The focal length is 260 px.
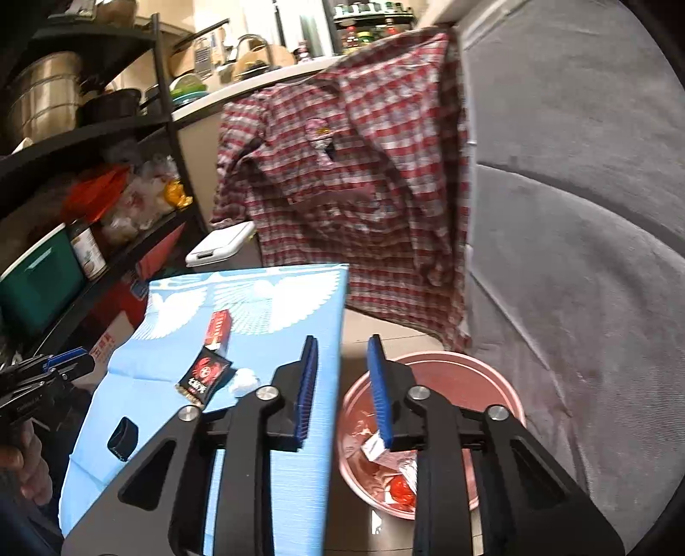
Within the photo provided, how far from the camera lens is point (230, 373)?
1.139ft

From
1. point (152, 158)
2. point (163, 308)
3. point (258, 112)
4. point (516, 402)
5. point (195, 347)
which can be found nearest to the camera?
point (516, 402)

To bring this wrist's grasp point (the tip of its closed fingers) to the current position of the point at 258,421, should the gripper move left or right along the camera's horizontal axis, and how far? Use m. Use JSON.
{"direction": "left", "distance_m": 0.025}

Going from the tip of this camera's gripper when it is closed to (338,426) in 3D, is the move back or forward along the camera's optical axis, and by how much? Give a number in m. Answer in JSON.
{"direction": "forward", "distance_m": 0.161}

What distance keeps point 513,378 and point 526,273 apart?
15.0cm

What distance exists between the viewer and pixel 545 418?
20.3cm

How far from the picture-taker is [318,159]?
2.189 feet

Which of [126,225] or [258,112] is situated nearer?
[126,225]

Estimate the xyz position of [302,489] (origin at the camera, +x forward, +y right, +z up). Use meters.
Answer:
(0.193, -0.038, -0.201)

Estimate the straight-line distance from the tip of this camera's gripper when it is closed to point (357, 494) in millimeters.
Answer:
216

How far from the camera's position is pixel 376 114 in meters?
0.46

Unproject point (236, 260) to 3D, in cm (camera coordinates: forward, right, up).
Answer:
(75.2, -31.8, 6.2)

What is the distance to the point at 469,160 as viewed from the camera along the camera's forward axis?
0.37 meters

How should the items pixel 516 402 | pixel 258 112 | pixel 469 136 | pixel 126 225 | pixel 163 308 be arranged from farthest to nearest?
pixel 258 112
pixel 126 225
pixel 163 308
pixel 469 136
pixel 516 402

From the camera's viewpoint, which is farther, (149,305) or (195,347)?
(149,305)

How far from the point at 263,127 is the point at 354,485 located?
87.4 centimetres

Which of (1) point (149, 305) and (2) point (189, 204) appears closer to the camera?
(1) point (149, 305)

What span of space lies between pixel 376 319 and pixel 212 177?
751 millimetres

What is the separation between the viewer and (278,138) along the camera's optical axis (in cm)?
68.6

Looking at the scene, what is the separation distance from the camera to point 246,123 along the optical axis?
26.43 inches

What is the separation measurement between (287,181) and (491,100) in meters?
0.62

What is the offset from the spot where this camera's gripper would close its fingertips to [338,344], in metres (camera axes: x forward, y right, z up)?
(0.234, -0.006, -0.053)

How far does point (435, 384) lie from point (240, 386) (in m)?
0.30

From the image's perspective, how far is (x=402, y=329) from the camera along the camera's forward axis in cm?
80.3

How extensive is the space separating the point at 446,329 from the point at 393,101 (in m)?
0.56

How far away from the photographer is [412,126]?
414 mm

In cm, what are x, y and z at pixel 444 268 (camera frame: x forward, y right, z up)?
(54.2, 22.2, 2.7)
